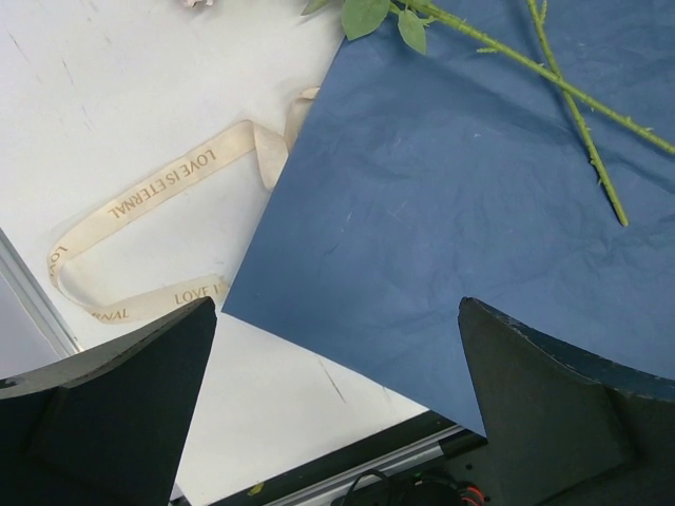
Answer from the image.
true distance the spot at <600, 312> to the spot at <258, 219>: 30.7 centimetres
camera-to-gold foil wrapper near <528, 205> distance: Not in this picture
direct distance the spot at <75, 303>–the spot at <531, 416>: 42.0 centimetres
